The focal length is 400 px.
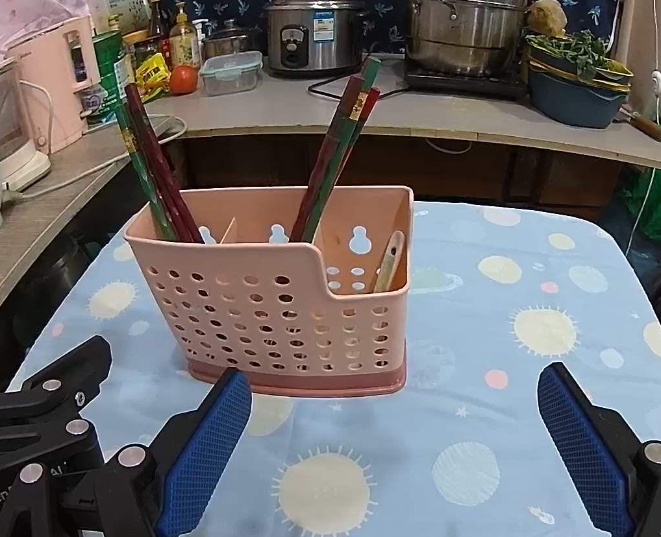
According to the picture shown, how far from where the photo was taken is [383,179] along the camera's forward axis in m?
0.818

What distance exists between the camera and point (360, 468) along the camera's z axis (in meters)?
0.254

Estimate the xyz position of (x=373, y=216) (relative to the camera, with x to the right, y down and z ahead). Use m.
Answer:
(0.028, -0.035, 0.270)

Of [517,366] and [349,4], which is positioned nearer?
[517,366]

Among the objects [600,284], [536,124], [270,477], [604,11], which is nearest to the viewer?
[270,477]

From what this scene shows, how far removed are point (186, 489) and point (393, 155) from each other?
764 mm

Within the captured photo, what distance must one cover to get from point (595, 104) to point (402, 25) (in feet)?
2.167

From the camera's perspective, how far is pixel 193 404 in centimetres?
30.6

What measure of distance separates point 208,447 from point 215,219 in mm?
220

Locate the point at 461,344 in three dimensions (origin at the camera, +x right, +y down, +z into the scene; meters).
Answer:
(0.111, 0.066, 0.327)

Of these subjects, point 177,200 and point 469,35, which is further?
point 469,35

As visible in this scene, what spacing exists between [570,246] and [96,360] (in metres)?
0.481

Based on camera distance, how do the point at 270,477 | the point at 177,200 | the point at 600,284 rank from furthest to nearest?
the point at 600,284, the point at 177,200, the point at 270,477

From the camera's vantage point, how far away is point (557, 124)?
67.8 centimetres

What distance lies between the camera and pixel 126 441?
0.278m

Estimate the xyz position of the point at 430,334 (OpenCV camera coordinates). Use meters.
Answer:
(0.086, 0.058, 0.339)

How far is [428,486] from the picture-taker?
0.777 feet

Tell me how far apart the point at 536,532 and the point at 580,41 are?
0.781 meters

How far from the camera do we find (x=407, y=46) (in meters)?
0.828

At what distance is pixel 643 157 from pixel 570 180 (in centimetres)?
18.9

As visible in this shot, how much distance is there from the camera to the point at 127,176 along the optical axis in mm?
707

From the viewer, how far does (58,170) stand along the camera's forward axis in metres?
0.559

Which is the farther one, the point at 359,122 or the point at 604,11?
the point at 604,11
